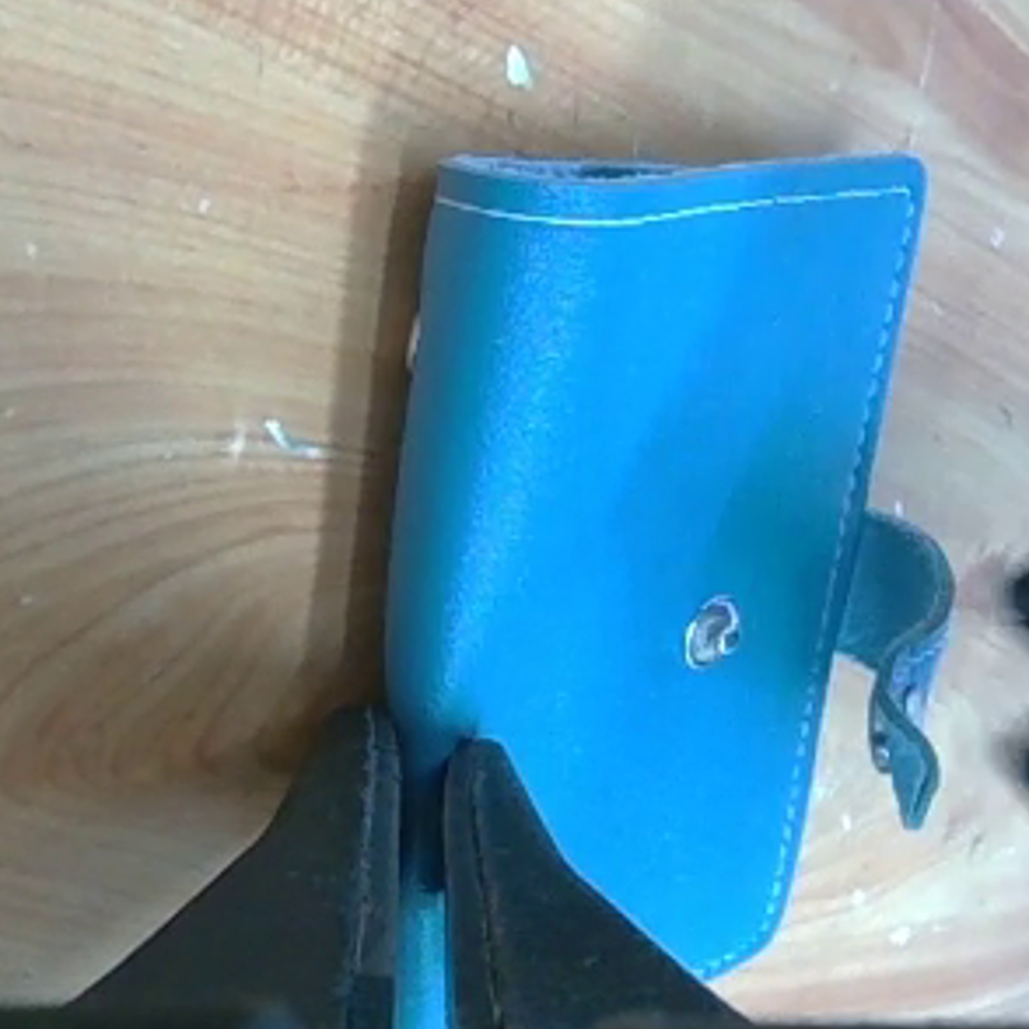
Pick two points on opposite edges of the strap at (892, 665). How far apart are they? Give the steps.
True size ≈ 3.2 cm
Edge pixels: (884, 773), (903, 521)
Size in the image = √((903 - 884)² + (773 - 521)²) = 253 px
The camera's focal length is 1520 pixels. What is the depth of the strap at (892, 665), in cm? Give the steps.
Depth = focal length × true size / size in the image = 1520 × 3.2 / 253 = 19.2 cm
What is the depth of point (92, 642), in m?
0.12
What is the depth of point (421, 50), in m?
0.13
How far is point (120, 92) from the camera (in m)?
0.11
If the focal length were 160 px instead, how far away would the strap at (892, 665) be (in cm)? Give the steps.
Depth = focal length × true size / size in the image = 160 × 3.2 / 253 = 2.0 cm
